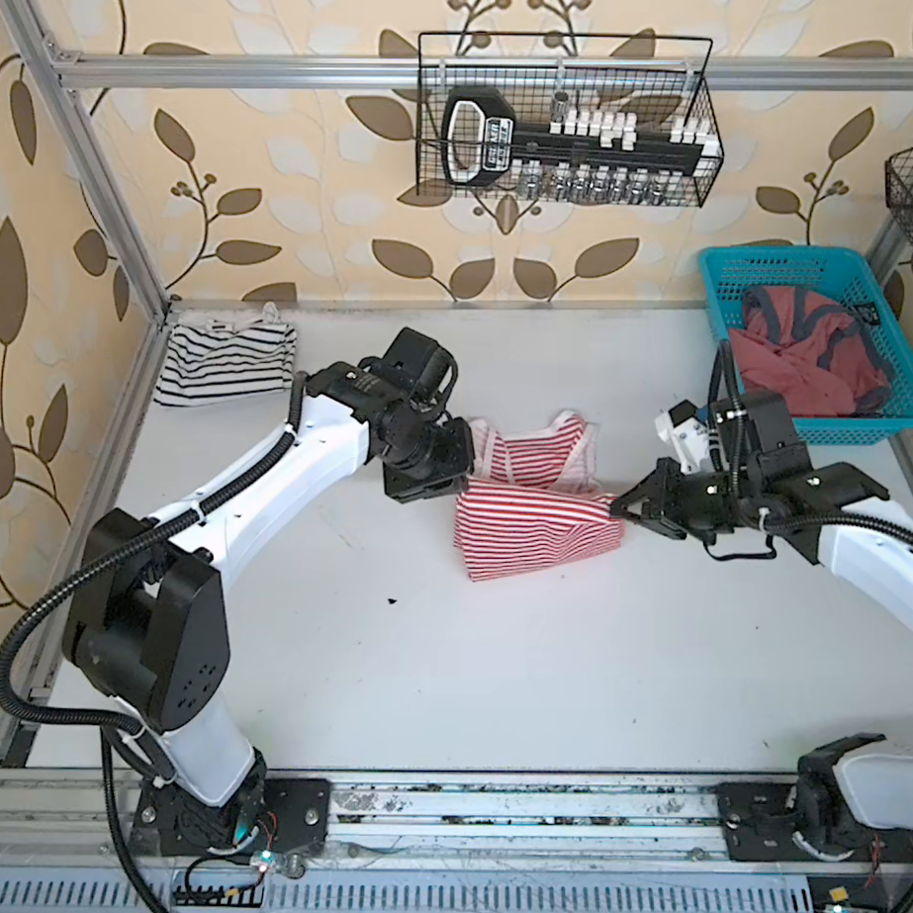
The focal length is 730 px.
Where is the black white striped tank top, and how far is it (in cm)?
(213, 359), 112.2 cm
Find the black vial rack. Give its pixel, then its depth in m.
(586, 155), 0.849 m
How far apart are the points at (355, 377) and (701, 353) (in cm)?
73.2
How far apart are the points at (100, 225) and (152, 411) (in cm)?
29.5
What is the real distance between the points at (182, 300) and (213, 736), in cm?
85.8
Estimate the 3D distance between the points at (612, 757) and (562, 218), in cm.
74.4
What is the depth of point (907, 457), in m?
1.103
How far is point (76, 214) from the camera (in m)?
1.068
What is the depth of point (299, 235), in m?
1.161
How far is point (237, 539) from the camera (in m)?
0.486
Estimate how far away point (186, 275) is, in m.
1.227
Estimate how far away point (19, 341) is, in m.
0.898
